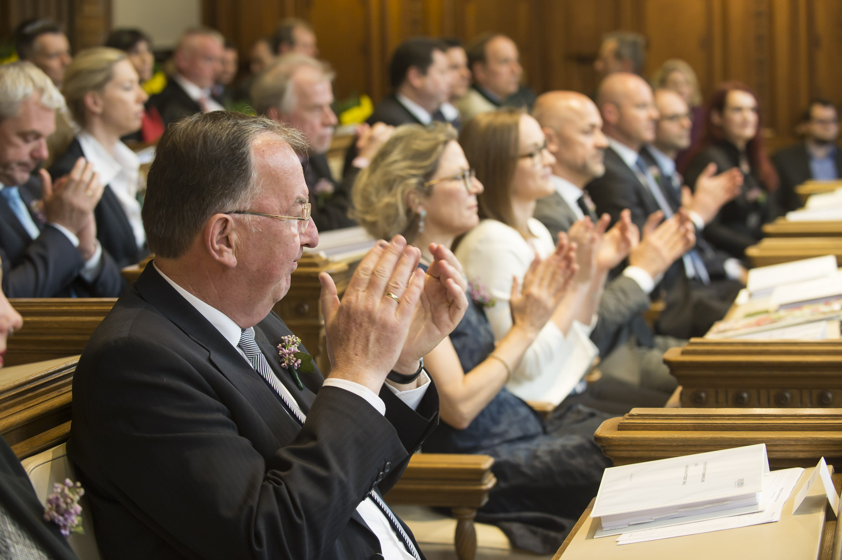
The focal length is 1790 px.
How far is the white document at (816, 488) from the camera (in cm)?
236.5
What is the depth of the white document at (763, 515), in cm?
235.2
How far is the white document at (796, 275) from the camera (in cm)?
557.4
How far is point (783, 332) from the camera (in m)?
4.01
